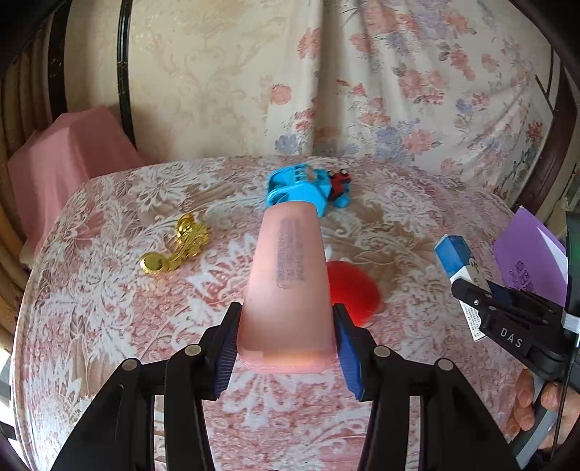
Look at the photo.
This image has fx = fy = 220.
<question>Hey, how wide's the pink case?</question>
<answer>about 1.7 in</answer>
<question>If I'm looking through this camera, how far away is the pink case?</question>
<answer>about 3.9 in</answer>
